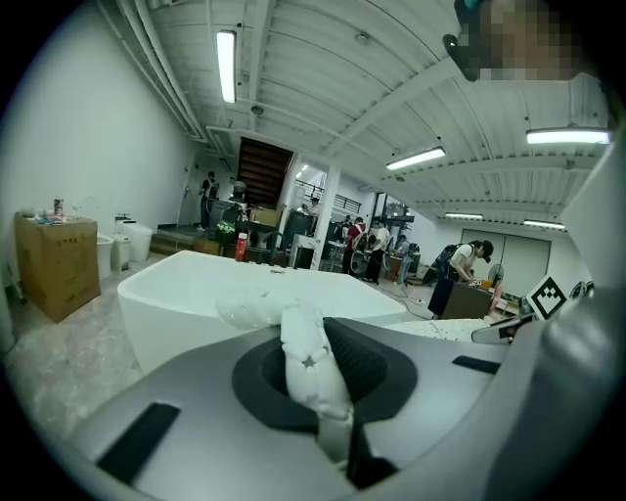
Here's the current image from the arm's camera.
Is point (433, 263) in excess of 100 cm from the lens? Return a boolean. True
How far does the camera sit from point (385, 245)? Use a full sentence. The estimated depth of point (385, 245) from the camera is 331 cm.
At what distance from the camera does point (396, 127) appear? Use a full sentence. Along the camera's viewing axis, point (396, 127) is 178 cm out.
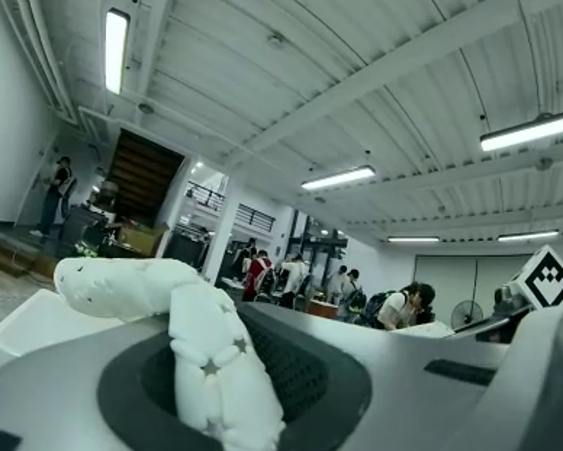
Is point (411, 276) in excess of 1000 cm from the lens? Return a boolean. False
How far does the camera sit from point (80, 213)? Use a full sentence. The estimated depth of point (80, 213) from the camera is 225 cm.
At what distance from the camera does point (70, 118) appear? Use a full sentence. Along the camera's viewing axis, point (70, 118) is 231 cm out.
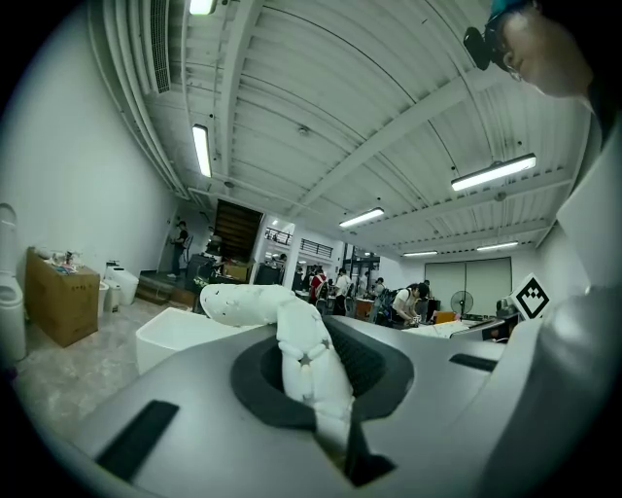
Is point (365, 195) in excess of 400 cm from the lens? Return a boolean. False
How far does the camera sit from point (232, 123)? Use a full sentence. The estimated depth of point (232, 123) from the camera is 142 cm.
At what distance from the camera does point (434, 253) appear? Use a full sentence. Along the camera's viewing axis, point (434, 253) is 400 cm out.
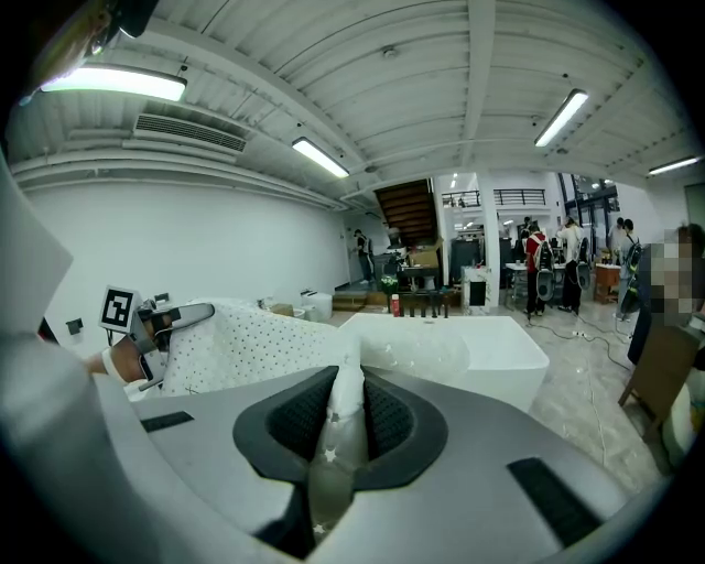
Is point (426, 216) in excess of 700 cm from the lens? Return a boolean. False
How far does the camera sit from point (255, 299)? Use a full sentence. The estimated depth of point (255, 299) from the camera is 249 cm.
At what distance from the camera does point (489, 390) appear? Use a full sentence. Along the camera's viewing axis, point (489, 390) is 65 cm out.
